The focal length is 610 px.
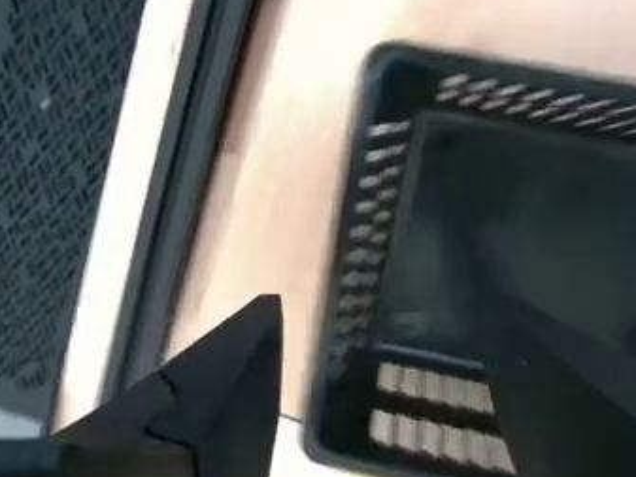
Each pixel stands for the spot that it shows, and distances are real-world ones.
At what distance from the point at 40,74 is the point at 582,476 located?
576 millimetres

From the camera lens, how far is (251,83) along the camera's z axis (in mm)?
229

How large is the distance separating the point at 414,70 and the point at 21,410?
63.5 cm

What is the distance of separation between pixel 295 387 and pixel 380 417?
5.6cm

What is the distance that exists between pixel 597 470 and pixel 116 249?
0.740 ft

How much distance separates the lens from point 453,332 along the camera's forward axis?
21.4 centimetres

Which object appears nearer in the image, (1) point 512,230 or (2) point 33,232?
(1) point 512,230

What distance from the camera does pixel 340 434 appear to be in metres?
0.17

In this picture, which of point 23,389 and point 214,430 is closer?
point 214,430

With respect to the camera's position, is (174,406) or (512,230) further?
(512,230)

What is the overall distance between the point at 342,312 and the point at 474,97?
0.228ft

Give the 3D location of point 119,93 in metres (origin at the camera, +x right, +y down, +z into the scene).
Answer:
(-0.175, -0.129, 0.536)

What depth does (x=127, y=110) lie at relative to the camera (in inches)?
9.97

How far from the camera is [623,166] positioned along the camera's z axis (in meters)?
0.19

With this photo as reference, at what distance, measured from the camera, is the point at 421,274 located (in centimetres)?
21.1

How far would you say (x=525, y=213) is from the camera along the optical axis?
0.20m

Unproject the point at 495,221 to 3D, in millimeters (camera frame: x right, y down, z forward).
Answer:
(59, -6, 203)

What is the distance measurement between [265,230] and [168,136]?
58mm

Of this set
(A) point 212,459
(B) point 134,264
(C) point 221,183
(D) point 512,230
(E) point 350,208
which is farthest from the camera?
(B) point 134,264

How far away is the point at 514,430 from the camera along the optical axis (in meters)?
0.09

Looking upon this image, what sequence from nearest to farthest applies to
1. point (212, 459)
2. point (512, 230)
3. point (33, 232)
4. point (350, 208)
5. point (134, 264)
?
point (212, 459)
point (350, 208)
point (512, 230)
point (134, 264)
point (33, 232)

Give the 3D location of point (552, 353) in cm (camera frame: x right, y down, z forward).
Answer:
(3.1, 1.5, 8.0)

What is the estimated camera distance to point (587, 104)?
0.15 metres
